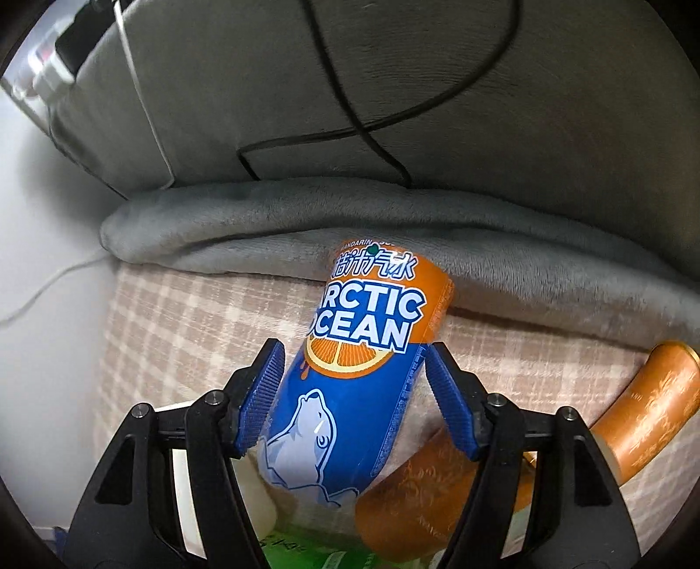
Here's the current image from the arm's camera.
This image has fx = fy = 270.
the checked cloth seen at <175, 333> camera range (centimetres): 18.8
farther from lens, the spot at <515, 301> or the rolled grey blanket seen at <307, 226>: rolled grey blanket seen at <307, 226>
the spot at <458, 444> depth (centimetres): 6.9
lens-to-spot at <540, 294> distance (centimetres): 10.5
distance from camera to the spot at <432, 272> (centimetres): 11.3
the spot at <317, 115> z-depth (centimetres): 9.8
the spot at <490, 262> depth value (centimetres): 11.1
